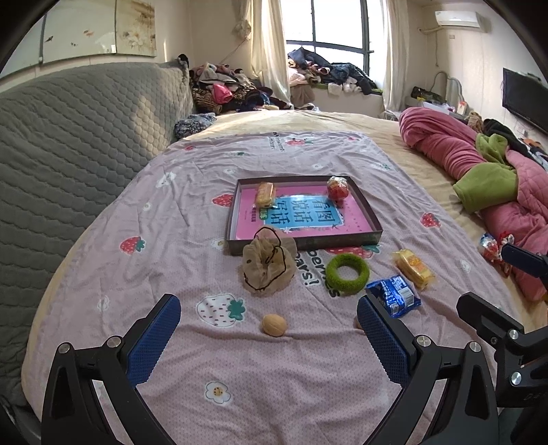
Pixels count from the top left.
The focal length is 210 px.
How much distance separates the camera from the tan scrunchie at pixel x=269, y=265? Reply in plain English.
33.4 centimetres from the camera.
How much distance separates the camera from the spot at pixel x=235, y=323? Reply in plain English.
28.3 centimetres from the camera.
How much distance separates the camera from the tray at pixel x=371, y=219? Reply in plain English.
42.6 centimetres from the camera.
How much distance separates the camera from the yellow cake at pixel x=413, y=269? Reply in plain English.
29.9 centimetres from the camera.
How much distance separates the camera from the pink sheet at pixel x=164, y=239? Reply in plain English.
41.7 centimetres from the camera.
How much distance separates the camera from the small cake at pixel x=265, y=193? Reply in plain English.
48.9 centimetres from the camera.
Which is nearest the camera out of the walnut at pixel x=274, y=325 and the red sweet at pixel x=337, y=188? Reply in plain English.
Going with the walnut.
